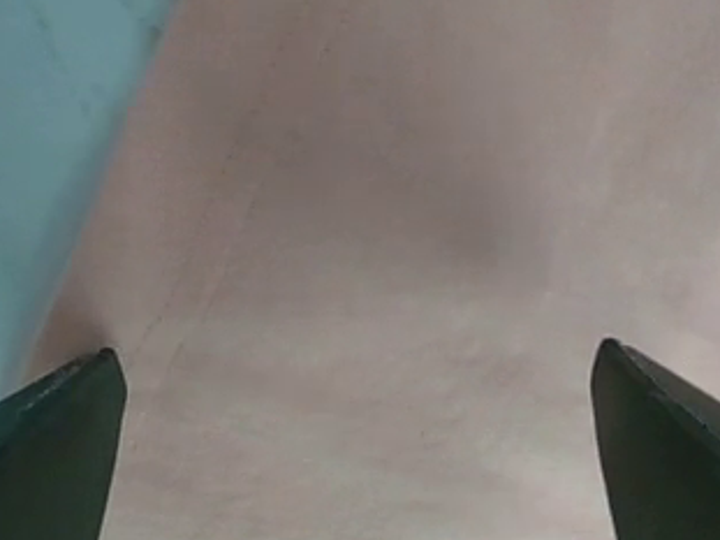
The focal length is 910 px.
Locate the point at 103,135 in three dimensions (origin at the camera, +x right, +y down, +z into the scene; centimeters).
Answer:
(-4.0, -2.1, 13.9)

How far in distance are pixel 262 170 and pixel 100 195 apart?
0.086 ft

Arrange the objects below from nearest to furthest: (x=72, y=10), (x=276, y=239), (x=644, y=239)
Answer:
(x=72, y=10) < (x=276, y=239) < (x=644, y=239)

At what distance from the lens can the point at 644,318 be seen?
0.19 metres

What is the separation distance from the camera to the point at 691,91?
0.546ft

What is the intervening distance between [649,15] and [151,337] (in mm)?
103

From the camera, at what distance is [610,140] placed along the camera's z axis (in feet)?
0.54

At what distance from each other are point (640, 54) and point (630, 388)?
2.54 inches

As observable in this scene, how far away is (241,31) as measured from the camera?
139 millimetres

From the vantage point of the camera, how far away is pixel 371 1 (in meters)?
0.14

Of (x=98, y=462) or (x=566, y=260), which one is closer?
(x=98, y=462)

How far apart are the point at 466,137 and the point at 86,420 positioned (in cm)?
7.8

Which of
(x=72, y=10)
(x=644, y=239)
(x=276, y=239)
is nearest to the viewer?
(x=72, y=10)

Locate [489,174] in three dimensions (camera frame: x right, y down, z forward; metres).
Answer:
(0.023, -0.017, 0.162)

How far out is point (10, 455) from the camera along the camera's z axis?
0.10 metres

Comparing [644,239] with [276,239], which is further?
[644,239]

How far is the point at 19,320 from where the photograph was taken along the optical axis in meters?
0.15

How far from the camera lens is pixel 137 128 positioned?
0.461 feet

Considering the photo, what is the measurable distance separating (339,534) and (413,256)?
6.4cm

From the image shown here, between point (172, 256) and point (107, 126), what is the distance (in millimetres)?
24

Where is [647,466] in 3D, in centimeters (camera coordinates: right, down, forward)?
(3.8, 2.6, 12.1)

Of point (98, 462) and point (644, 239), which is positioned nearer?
point (98, 462)

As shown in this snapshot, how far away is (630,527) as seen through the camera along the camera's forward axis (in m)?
0.13
